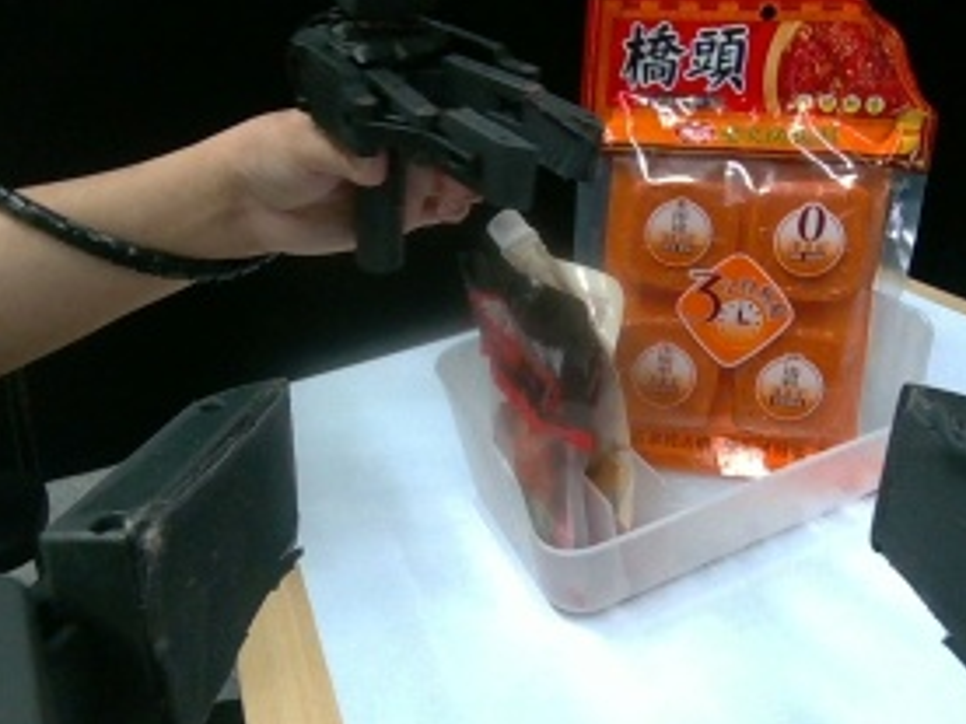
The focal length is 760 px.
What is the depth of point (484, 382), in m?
0.43
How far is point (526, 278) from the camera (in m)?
0.33
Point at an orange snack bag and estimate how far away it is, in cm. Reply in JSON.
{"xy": [750, 201], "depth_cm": 40.5}
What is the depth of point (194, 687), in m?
0.07
